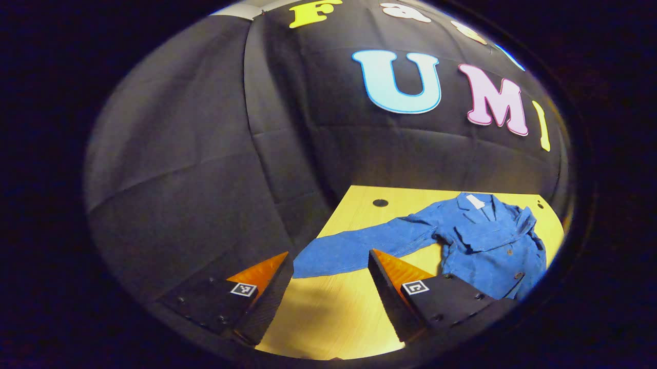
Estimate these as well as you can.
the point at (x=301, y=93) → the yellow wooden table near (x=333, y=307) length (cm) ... 76.8
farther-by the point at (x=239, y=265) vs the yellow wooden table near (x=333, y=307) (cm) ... 30.5
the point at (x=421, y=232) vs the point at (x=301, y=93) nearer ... point at (x=421, y=232)
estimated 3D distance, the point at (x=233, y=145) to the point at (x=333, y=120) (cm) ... 39.4
